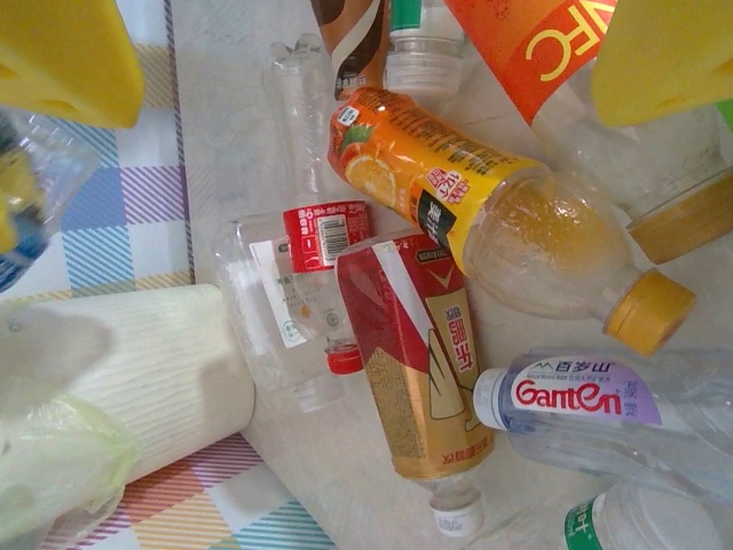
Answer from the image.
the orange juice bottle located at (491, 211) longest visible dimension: 20 cm
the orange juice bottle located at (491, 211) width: 6 cm
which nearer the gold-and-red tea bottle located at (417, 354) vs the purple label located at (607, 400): The purple label
